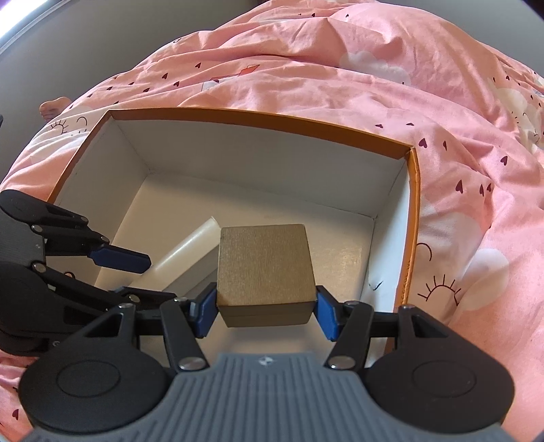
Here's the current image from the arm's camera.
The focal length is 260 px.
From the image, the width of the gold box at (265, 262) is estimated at 48 mm.
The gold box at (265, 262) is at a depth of 129 mm.
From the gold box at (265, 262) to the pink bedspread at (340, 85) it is 343 mm.
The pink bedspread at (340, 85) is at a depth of 343 mm.
